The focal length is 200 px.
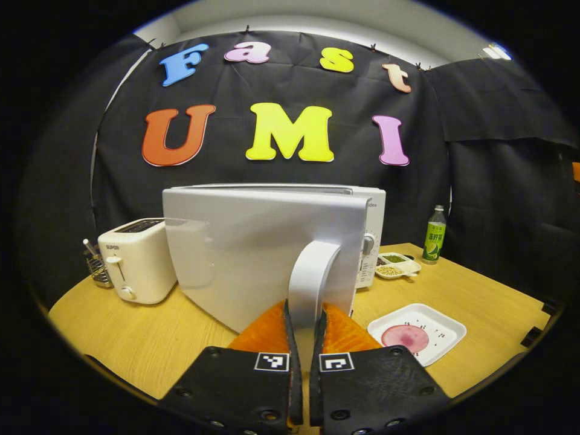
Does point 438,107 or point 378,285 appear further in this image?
point 438,107

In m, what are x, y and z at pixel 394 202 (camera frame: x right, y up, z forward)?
(0.439, 0.076, 0.730)

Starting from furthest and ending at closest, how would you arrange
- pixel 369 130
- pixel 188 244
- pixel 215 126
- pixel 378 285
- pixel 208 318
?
pixel 369 130, pixel 215 126, pixel 378 285, pixel 208 318, pixel 188 244

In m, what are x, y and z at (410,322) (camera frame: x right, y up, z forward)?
(0.205, -0.210, 0.241)

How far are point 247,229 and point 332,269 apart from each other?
3.05 inches

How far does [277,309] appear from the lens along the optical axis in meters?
0.120

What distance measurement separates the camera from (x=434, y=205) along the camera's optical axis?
0.750m

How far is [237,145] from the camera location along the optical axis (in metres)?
0.639

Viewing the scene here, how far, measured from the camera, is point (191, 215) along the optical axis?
0.208 m

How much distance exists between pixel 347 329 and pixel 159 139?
80.9 cm

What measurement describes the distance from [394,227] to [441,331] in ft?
2.008

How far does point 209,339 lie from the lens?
217 mm

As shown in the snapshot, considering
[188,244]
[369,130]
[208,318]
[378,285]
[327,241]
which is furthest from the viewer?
[369,130]

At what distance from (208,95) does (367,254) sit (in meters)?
0.834

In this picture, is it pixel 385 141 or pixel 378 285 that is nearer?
pixel 378 285

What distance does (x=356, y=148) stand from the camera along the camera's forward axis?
27.78 inches

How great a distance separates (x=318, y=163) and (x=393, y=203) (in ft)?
1.201

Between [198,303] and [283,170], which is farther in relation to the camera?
[283,170]

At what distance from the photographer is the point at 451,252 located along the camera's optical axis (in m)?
0.739

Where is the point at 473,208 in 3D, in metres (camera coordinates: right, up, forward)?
(0.869, 0.054, 0.609)

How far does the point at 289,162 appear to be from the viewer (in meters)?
0.684

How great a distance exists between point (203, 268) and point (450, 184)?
1.104m

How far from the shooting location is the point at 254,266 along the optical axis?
160mm
